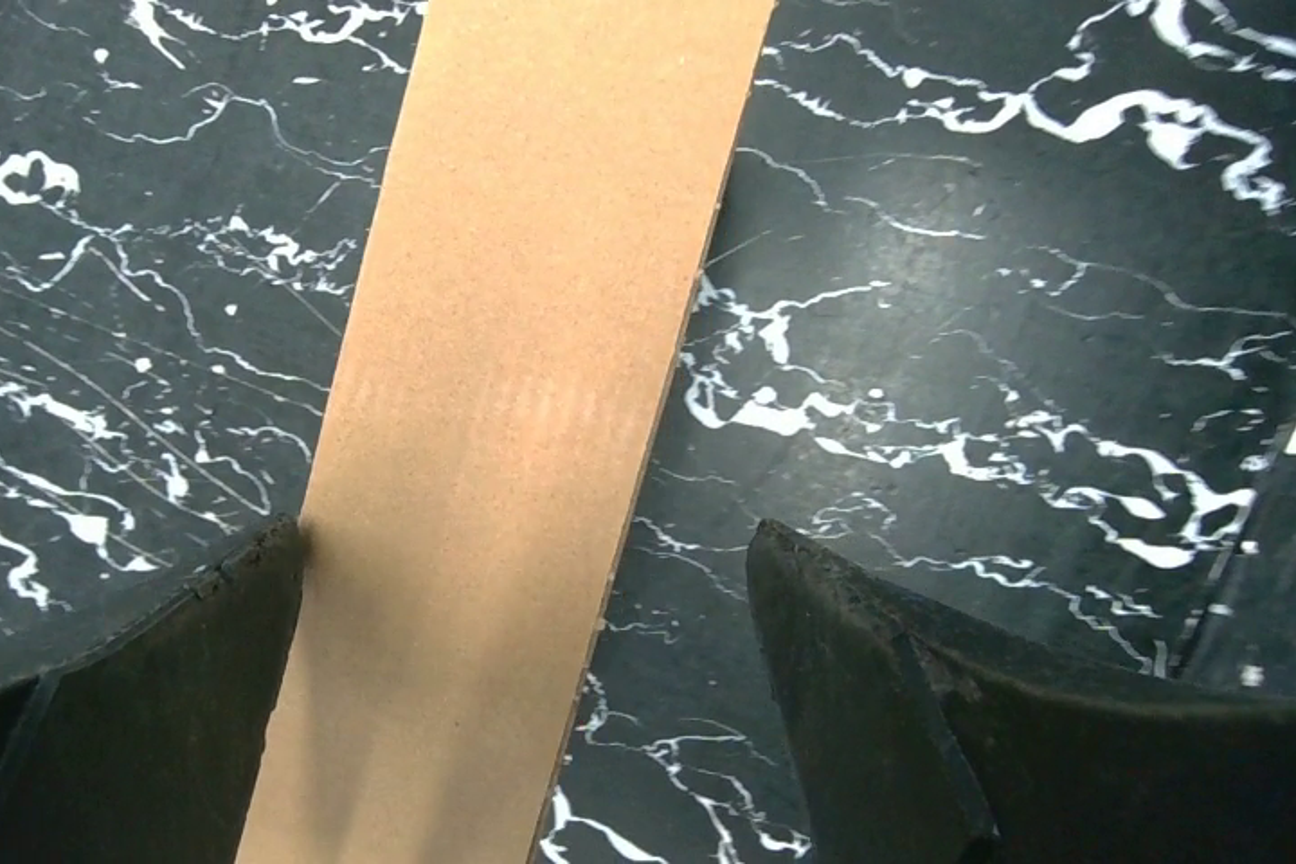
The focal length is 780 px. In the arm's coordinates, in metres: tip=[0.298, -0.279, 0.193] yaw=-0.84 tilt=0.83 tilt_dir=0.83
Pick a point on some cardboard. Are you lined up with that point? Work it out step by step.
Cardboard: at (575, 99)
Spot straight below the gripper: (524, 531)
Error right in the picture ≈ 0.009 m
Error up in the picture ≈ 0.078 m
Picture right, in the arm's axes = (cos(yaw), sin(yaw)) = (cos(-0.84), sin(-0.84)) = (0.667, -0.745)
Picture up, in the arm's axes = (-sin(yaw), cos(yaw)) = (0.745, 0.667)
Move = error right × picture right + error up × picture up = 0.009 × (0.667, -0.745) + 0.078 × (0.745, 0.667) = (0.064, 0.045) m
Target = tip + move = (0.298, -0.279) + (0.064, 0.045) = (0.362, -0.234) m
Length of the move = √(0.064² + 0.045²) = 0.078 m
Lined up (within 0.02 m)? 0.078 ≥ 0.02, so no
